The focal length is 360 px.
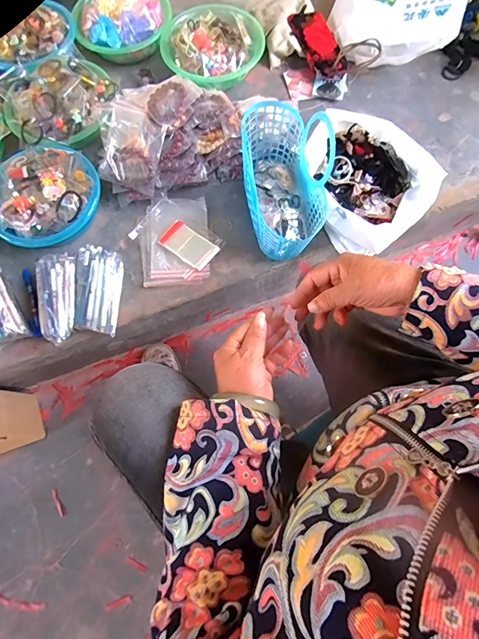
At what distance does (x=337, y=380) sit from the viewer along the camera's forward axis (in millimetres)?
509

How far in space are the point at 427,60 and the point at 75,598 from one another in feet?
4.87

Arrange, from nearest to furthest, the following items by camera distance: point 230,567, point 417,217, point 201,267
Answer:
point 230,567
point 417,217
point 201,267

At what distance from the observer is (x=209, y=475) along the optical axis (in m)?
0.33

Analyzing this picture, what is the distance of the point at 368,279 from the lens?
14.05 inches

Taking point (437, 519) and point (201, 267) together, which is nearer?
point (437, 519)

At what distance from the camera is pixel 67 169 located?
0.73 metres

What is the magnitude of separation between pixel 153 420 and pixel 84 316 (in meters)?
0.40

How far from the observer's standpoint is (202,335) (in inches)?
35.27

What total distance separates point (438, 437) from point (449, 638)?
12.6 centimetres

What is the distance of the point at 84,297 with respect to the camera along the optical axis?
70.0 cm

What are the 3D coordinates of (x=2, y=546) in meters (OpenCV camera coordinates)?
(-0.504, 0.484, 0.797)

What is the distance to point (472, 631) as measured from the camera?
0.12 meters

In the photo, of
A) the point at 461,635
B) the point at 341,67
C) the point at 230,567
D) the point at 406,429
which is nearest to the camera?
the point at 461,635

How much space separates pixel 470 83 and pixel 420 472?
103.8 centimetres

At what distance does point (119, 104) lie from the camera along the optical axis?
0.73 m

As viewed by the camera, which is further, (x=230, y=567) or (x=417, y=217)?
(x=417, y=217)

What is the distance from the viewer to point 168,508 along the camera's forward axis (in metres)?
0.35

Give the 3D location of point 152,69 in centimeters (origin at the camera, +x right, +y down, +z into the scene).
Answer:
(-22.4, -64.3, 90.9)

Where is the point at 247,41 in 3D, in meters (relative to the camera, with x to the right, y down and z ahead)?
(0.020, -0.674, 0.850)

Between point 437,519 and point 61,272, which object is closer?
point 437,519

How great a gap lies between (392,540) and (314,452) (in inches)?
6.34

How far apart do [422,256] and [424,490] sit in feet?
2.82
